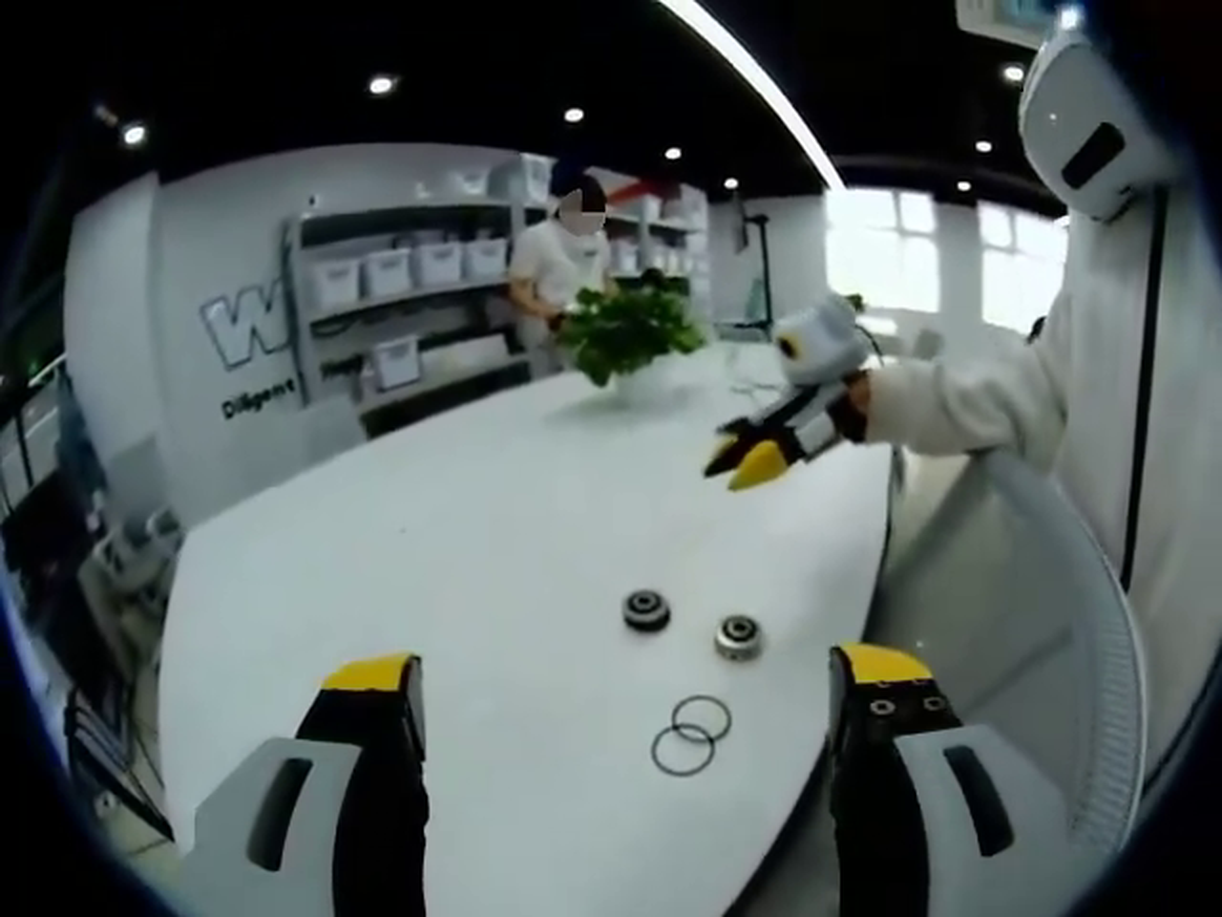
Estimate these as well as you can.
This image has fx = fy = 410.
Relative to the camera, the green plant at x=617, y=333 sits at a depth of 89 cm.
The estimate for the length of the green plant at x=617, y=333 is 30 cm.
